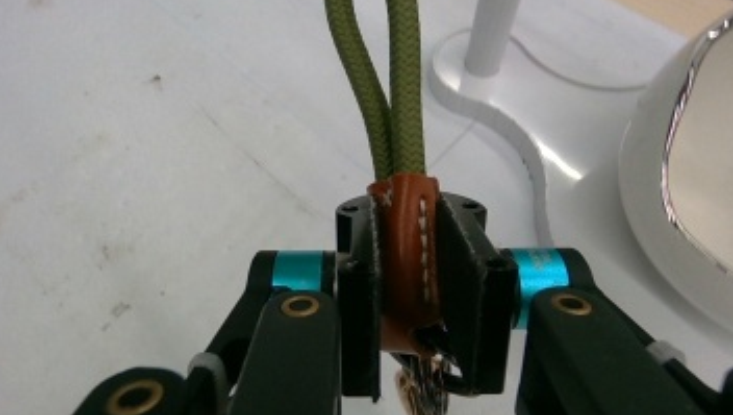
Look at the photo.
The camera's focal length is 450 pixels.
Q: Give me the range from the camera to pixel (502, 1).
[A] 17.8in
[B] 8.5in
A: [B] 8.5in
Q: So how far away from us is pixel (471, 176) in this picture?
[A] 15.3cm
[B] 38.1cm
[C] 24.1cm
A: [C] 24.1cm
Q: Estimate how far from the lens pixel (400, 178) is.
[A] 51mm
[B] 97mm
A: [B] 97mm
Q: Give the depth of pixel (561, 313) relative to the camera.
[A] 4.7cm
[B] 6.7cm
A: [B] 6.7cm
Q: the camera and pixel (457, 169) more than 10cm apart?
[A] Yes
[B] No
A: [A] Yes
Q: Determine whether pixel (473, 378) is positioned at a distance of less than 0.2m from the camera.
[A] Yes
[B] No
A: [A] Yes
